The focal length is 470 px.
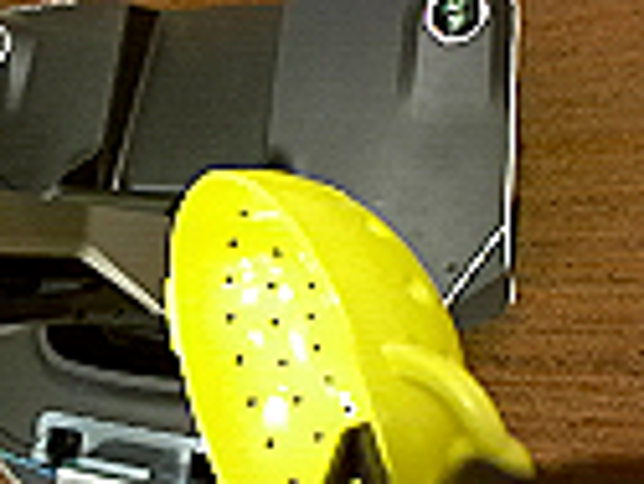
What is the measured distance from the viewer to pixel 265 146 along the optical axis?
46.2cm

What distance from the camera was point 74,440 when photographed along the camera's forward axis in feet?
1.533

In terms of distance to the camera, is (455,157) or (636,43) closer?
(455,157)

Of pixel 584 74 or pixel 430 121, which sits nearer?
pixel 430 121

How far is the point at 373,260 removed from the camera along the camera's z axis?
14.3 cm

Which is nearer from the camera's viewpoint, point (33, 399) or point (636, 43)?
point (33, 399)

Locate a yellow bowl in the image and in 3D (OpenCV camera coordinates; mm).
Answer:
(291,332), at (-14, 42, 216)

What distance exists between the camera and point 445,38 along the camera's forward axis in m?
0.416

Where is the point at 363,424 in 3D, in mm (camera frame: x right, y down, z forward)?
(10, 44, 111)

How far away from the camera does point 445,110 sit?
0.413 meters

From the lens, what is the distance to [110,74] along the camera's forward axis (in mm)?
525

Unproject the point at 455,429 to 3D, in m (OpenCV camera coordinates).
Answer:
(0.035, 0.049, 0.120)

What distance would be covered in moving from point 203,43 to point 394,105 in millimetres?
248

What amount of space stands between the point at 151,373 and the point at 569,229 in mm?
565

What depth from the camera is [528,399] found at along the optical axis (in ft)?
2.119

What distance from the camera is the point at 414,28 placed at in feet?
1.382

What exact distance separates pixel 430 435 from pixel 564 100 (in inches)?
26.66

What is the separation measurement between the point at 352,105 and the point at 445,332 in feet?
1.084
